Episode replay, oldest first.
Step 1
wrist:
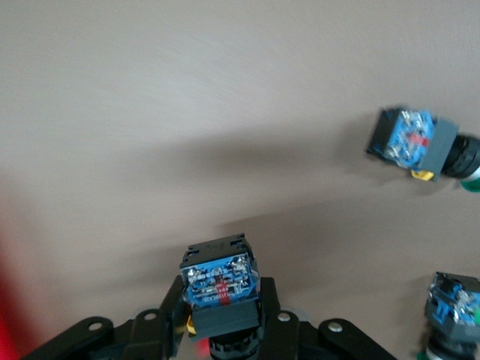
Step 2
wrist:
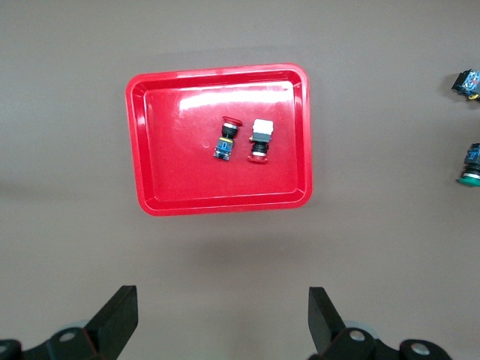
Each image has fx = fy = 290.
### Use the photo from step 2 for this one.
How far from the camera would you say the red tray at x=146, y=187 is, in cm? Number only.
56

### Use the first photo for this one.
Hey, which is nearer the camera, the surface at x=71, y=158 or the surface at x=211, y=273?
surface at x=211, y=273

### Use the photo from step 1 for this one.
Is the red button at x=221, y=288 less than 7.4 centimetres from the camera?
no

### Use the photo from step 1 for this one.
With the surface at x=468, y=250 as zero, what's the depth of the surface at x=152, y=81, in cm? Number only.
-3

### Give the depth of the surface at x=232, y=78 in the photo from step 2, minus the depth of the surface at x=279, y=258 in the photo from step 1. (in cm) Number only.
31

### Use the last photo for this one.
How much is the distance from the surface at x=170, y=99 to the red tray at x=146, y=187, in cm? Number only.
17

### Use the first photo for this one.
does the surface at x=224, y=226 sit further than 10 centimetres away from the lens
yes

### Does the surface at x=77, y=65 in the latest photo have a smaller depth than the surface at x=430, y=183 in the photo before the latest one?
no

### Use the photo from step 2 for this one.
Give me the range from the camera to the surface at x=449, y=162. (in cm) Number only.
56

